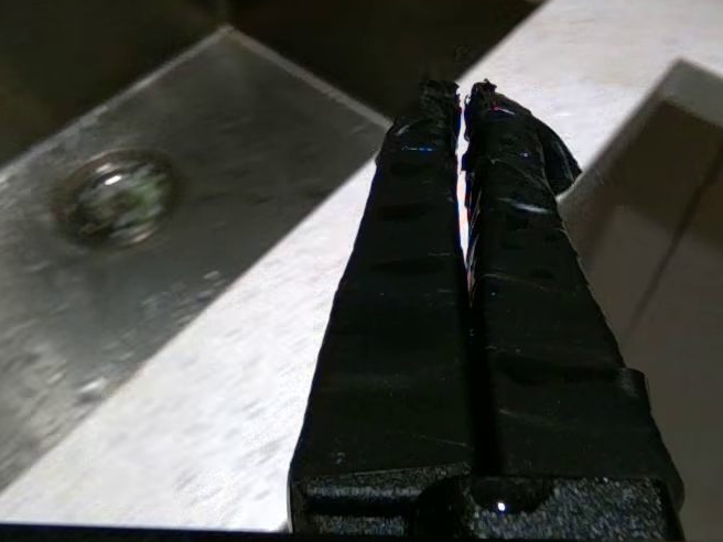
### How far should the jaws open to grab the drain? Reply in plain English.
The real-world width of the drain is close to 10.8 centimetres.

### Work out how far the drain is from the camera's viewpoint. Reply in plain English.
Relative to the camera, the drain sits at a depth of 67.6 centimetres.

